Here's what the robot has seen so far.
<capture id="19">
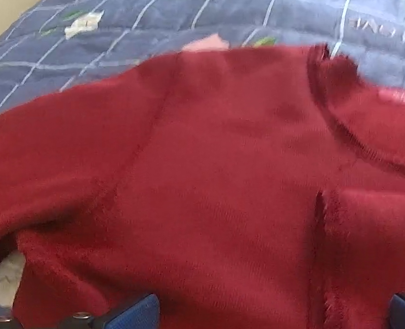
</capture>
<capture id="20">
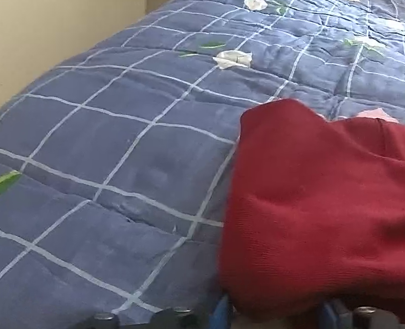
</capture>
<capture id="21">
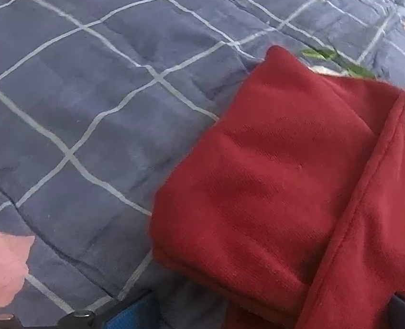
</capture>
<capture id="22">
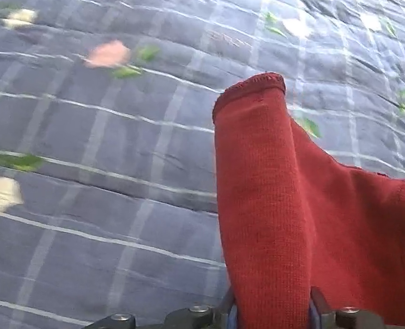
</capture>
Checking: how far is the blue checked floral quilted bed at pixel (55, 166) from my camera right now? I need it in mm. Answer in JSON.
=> {"estimate_mm": 302}
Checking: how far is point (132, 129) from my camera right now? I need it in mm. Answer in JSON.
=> {"estimate_mm": 346}
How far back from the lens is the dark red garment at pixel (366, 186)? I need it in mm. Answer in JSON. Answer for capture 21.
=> {"estimate_mm": 159}
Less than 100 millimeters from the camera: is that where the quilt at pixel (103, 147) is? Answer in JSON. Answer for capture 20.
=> {"estimate": false}
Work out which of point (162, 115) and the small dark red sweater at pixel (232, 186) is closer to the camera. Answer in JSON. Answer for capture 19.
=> {"estimate": "small dark red sweater at pixel (232, 186)"}
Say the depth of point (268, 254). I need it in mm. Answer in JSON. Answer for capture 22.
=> {"estimate_mm": 128}
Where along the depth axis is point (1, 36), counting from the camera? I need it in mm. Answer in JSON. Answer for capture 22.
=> {"estimate_mm": 394}
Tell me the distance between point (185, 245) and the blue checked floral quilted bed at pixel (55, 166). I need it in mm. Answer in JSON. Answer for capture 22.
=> {"estimate_mm": 135}
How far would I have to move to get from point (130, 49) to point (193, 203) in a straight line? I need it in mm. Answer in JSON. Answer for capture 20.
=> {"estimate_mm": 246}
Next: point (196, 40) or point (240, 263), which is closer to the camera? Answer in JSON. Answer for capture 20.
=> {"estimate": "point (240, 263)"}
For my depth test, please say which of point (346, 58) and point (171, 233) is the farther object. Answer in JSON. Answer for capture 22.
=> {"estimate": "point (346, 58)"}
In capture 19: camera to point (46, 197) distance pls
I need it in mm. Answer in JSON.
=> {"estimate_mm": 179}
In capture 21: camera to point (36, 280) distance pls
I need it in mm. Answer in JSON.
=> {"estimate_mm": 138}
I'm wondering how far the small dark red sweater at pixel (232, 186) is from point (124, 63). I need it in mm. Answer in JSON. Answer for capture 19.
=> {"estimate_mm": 164}
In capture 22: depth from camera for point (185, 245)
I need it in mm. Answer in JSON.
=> {"estimate_mm": 286}
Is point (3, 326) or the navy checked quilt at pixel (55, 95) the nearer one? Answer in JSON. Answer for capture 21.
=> {"estimate": "point (3, 326)"}
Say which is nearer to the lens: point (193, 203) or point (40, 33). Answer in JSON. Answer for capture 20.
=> {"estimate": "point (193, 203)"}
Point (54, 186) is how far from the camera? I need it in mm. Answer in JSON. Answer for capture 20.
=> {"estimate_mm": 222}
